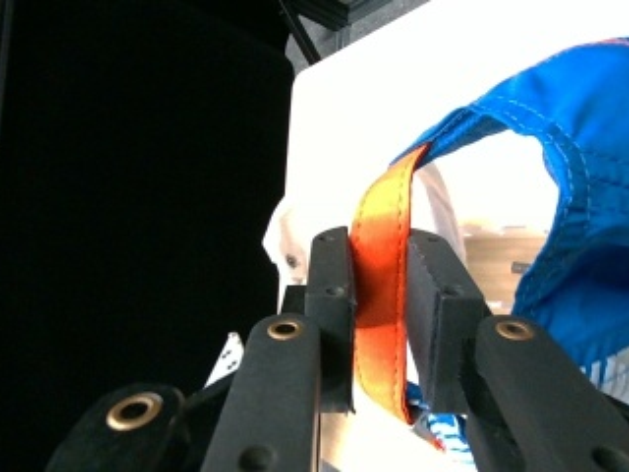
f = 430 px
depth to the spot at pixel (0, 130) ... 99.4 centimeters.
nearest to cam (the spot at pixel (83, 447)|the spot at pixel (358, 437)) ... The spot at pixel (83, 447).
distance from camera to the spot at pixel (419, 95) ... 51.0 centimeters.
the spot at pixel (219, 166) distance from lens ... 133.4 centimeters.
the spot at pixel (93, 170) z distance from camera ... 111.2 centimeters.
the spot at pixel (97, 101) z distance from camera ... 112.4 centimeters.
distance from the spot at pixel (93, 170) to the spot at pixel (97, 101) ... 17.9 centimeters.
